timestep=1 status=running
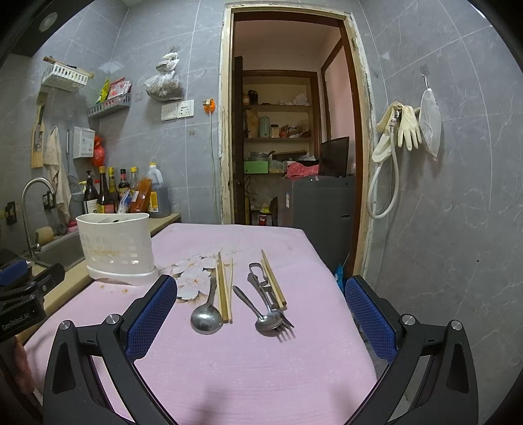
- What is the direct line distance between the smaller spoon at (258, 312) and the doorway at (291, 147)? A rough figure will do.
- 207 centimeters.
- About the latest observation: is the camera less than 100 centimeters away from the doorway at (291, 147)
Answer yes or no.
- No.
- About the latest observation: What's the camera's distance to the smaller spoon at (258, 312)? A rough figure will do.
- 27 centimeters.
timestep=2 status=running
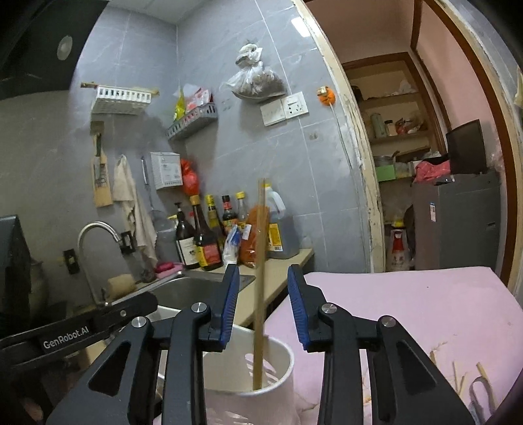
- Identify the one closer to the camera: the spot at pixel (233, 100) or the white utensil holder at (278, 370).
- The white utensil holder at (278, 370).
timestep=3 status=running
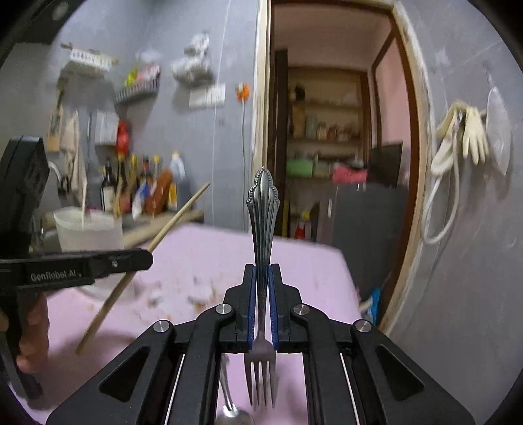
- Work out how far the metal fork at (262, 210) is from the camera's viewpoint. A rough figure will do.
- 10 centimeters.
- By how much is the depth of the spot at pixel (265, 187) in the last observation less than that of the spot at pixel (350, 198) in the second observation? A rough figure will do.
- 50 centimeters.
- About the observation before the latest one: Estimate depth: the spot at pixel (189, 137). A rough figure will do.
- 89 centimeters.
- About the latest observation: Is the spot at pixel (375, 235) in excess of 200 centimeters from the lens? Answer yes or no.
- No.
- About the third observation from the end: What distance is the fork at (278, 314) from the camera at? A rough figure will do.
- 26 centimeters.
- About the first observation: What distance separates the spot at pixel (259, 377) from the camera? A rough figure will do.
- 16 centimeters.
